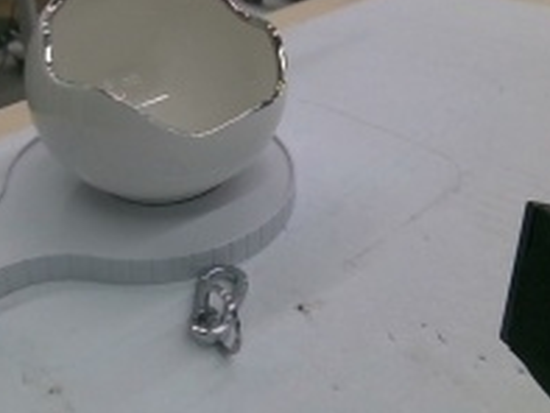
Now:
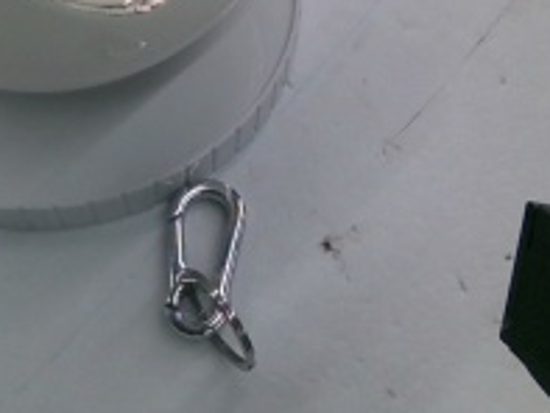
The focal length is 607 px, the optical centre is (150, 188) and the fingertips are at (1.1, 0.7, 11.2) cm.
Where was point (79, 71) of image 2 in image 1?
[161, 173]
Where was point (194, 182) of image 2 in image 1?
[217, 265]
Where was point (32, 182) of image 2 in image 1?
[118, 246]
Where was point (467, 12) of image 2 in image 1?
[405, 204]
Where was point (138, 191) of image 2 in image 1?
[181, 258]
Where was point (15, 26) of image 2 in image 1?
[134, 135]
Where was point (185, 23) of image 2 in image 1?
[220, 155]
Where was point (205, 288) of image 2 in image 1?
[216, 315]
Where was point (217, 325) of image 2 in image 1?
[220, 333]
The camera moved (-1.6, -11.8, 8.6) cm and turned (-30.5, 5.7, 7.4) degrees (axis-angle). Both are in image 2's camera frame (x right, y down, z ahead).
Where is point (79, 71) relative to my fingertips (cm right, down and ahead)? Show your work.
In image 1: (161, 173)
Lens distortion: small
Corrected for the turn = (161, 173) rotated by (30.5, -5.7, -7.4) degrees = (69, -187)
Shift in y = -187 - 71 = -258 px
Pixels from centre = -187 - 188 = -375 px
Depth = (focal length * move down - pixels from centre * move ahead) / shift = (607 * (-11.8) - (-375) * 8.6) / (-258) = (-7162.6 - (-3225)) / (-258) = -3937.6 / (-258) = 15.3 cm
Right of the camera = (x - centre x) * depth / focal length = (79 - 150) * 15.3 / 607 = -1.8 cm
Down from the camera = (y - centre y) * depth / focal length = (71 - 188) * 15.3 / 607 = -2.9 cm
From the fingertips = (right, down, depth) - fingertips = (-1.8, -2.9, 15.3) - (1.1, 0.7, 11.2) = (-2.9, -3.6, 4.1) cm
If I closed now, would that point be between the fingertips? no
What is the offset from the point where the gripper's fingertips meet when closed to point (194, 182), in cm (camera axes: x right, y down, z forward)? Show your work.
In image 1: (217, 265)
Lens distortion: small
Corrected for the turn = (217, 265) rotated by (30.5, -5.7, -7.4) degrees = (146, -78)
Shift in y = -78 - 182 = -260 px
Pixels from centre = -78 - 188 = -266 px
Depth = (focal length * move down - pixels from centre * move ahead) / shift = (607 * (-11.8) - (-266) * 8.6) / (-260) = (-7162.6 - (-2287.6)) / (-260) = -4875 / (-260) = 18.8 cm
Right of the camera = (x - centre x) * depth / focal length = (194 - 150) * 18.8 / 607 = 1.4 cm
Down from the camera = (y - centre y) * depth / focal length = (182 - 188) * 18.8 / 607 = -0.2 cm
From the fingertips = (right, down, depth) - fingertips = (1.4, -0.2, 18.8) - (1.1, 0.7, 11.2) = (0.3, -0.9, 7.6) cm
If I closed now, would that point be between the fingertips? no
